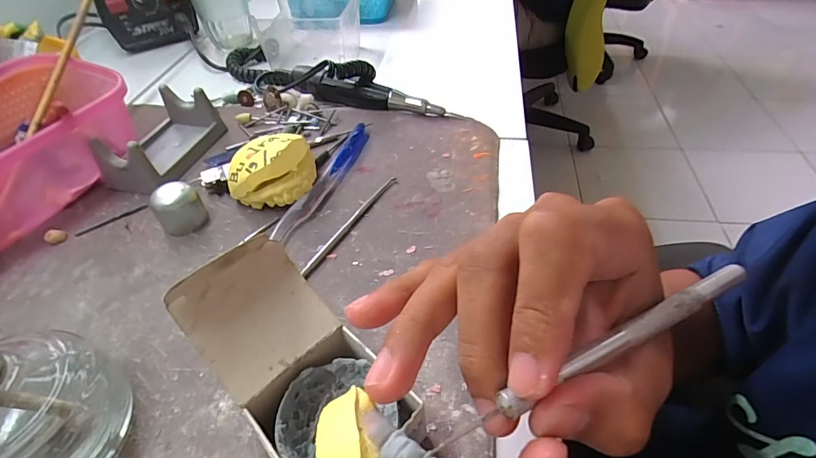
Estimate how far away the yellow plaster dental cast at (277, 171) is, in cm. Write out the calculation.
Edges: (228, 172), (316, 172)
Physical span ≈ 6.4 cm
Apparent span = 316 - 228 = 88 px
Focal length ≈ 430 px
Depth = focal length · physical span / apparent span = 430 · 6.4 / 88 = 31.3 cm
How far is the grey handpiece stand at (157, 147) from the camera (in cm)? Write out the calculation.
Edges: (103, 182), (210, 100)
Physical span ≈ 11.0 cm
Apparent span = √((210 - 103)² + (182 - 100)²) = 135 px
Depth = focal length · physical span / apparent span = 430 · 11.0 / 135 = 35.0 cm
